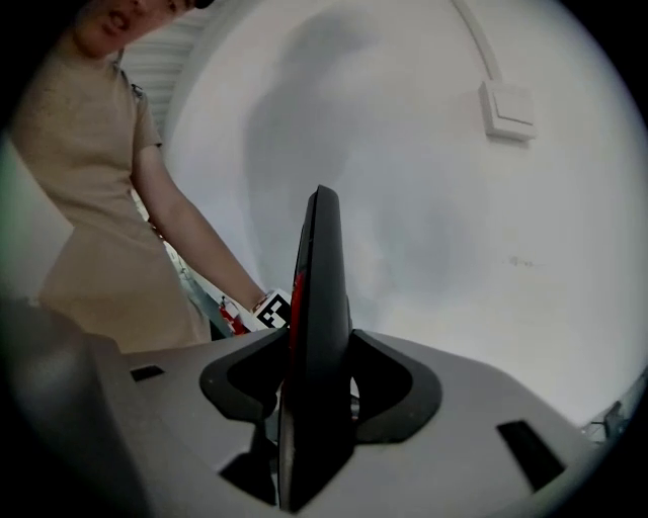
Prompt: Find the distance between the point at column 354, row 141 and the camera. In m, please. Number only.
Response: 0.279

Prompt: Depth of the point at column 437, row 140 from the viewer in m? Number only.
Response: 0.197

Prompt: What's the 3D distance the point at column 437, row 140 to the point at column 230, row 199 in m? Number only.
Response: 0.766

